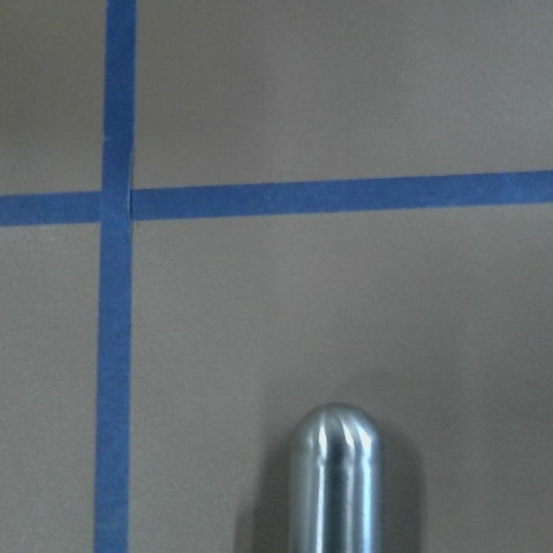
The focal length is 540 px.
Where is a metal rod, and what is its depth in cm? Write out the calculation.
Location: (338, 448)
Edge pixels: (292, 478), (380, 478)
Apparent size = 380 - 292 = 88 px
Physical size ≈ 2.3 cm
Depth = focal length × physical size / apparent size = 540 × 2.3 / 88 = 14.1 cm
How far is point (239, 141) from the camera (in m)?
0.163
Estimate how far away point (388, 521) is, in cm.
14.8
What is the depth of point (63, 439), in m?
0.154
